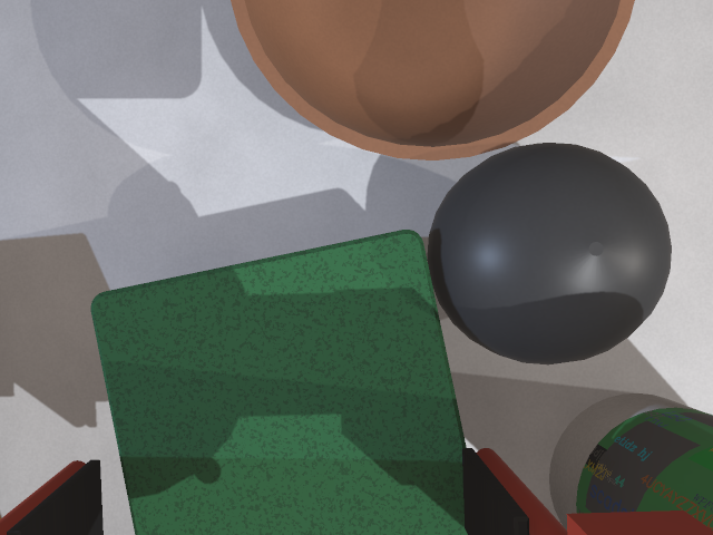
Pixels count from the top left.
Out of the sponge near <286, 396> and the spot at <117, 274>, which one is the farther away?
Probably the spot at <117, 274>.
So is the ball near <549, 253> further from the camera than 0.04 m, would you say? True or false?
true
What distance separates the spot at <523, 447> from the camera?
It's roughly 0.142 m from the lens.
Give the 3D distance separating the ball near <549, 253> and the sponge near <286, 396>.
approx 0.058 m
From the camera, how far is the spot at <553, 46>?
0.128 m, roughly.
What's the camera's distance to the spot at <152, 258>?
Somewhere near 0.136 m.
